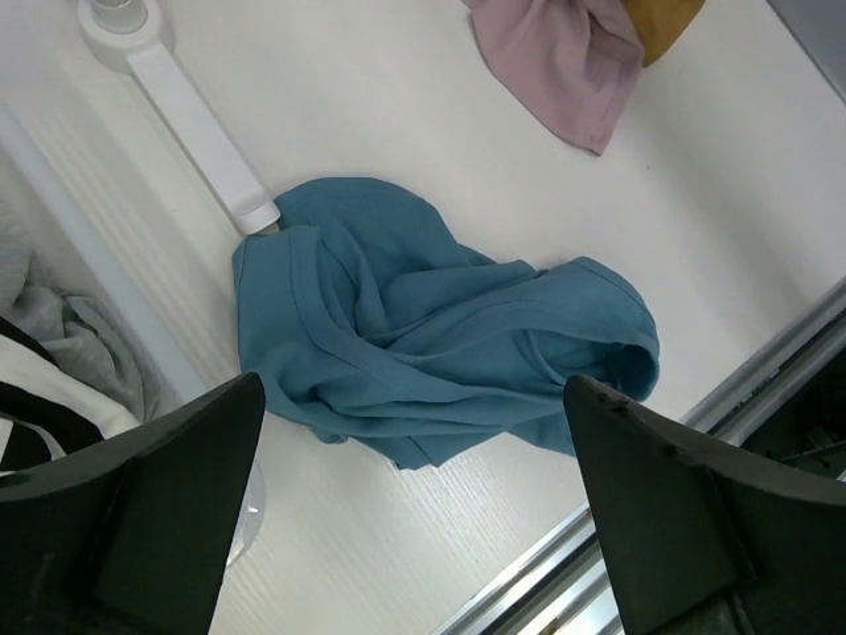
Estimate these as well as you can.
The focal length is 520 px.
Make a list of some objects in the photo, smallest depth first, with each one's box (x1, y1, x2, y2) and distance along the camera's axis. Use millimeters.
- clear plastic bin: [0, 103, 266, 564], 257 mm
- black and white cloth: [0, 319, 139, 475], 261 mm
- gray cloth: [0, 232, 160, 421], 285 mm
- blue cloth: [234, 179, 658, 468], 362 mm
- white plastic bracket: [78, 0, 279, 234], 365 mm
- pink cloth: [464, 0, 644, 155], 440 mm

